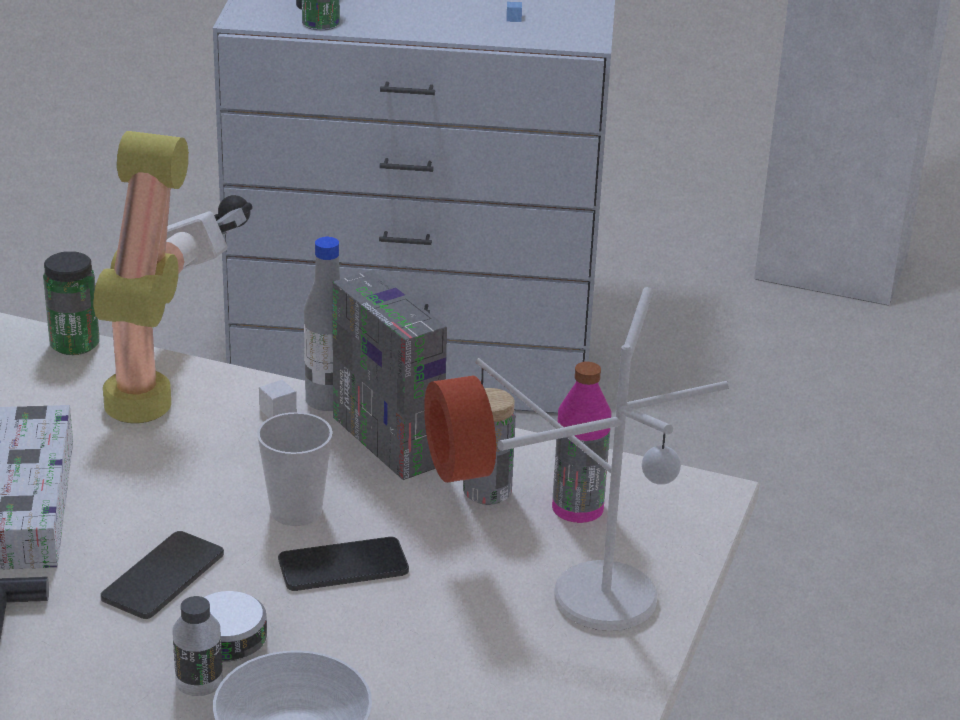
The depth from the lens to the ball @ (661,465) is 6 feet.
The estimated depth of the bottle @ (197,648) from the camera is 7 feet.
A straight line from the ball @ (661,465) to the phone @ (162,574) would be 2 feet long.
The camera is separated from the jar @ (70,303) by 8 feet.
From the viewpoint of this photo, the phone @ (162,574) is 7 feet away.
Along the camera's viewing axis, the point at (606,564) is 7 feet out.
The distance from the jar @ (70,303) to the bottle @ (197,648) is 2 feet.
